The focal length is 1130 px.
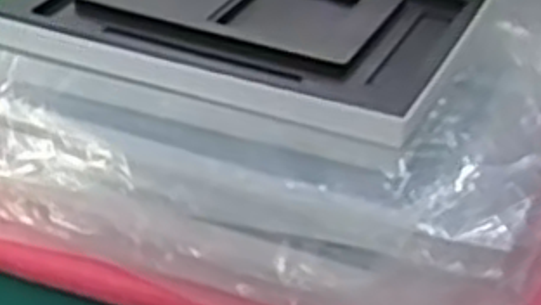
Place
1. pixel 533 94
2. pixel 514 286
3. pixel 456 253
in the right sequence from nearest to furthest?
pixel 456 253
pixel 514 286
pixel 533 94

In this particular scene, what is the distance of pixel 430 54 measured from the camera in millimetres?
801

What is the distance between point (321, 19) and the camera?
851 mm

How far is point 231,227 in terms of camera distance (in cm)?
70.2

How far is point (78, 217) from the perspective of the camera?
0.747 m

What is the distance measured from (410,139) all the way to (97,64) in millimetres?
217

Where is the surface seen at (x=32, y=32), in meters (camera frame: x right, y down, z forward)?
(-0.166, -0.084, 0.778)

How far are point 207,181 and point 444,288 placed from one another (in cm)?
16.2

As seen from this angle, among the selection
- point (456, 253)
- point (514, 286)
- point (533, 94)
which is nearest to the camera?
point (456, 253)

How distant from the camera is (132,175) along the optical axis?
28.53 inches

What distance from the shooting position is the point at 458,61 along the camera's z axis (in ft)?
2.670

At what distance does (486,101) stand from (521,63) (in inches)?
2.85

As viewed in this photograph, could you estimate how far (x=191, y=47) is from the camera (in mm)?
762

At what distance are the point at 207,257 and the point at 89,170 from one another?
100mm

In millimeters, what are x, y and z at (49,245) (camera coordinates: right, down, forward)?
(-150, 63, 755)

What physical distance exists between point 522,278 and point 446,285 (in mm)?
89

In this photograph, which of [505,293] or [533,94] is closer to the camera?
[505,293]

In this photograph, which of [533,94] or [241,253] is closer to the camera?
[241,253]

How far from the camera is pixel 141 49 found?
0.764 m

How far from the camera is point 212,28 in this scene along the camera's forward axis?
0.780 meters

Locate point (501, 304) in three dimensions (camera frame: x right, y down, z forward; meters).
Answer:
(0.136, 0.090, 0.678)

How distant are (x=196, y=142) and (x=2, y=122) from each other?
0.143 meters

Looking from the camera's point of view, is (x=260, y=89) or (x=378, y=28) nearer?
(x=260, y=89)
